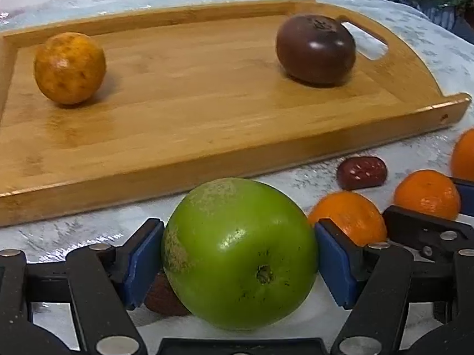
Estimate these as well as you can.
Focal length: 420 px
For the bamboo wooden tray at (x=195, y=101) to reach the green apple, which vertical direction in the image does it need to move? Down.
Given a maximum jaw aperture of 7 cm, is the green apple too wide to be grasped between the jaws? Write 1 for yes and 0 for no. 0
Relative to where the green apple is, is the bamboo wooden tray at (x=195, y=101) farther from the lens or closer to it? Farther.
